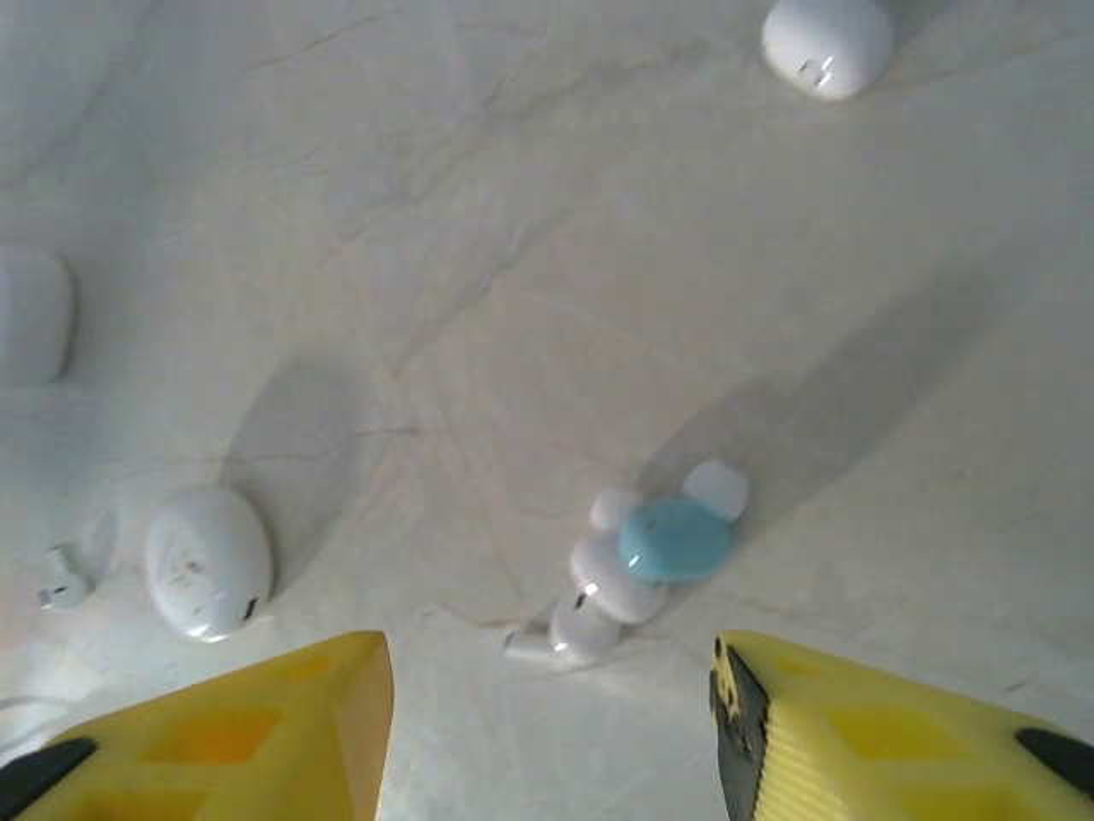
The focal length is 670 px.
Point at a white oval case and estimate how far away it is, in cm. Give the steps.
Position in the image: (209, 561)
Opposite edges: (196, 488), (221, 638)
Apparent span = √((221 - 196)² + (638 - 488)²) = 152 px
Physical span ≈ 4.7 cm
Depth = focal length × physical span / apparent span = 670 × 4.7 / 152 = 20.7 cm
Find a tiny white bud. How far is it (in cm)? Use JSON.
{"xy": [64, 590], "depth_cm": 28.3}
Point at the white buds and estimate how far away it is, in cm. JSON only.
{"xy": [607, 580], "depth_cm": 13.7}
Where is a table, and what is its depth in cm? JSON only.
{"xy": [342, 206], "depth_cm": 18.9}
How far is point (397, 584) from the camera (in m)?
0.186
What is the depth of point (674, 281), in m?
0.139
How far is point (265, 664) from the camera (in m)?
0.080
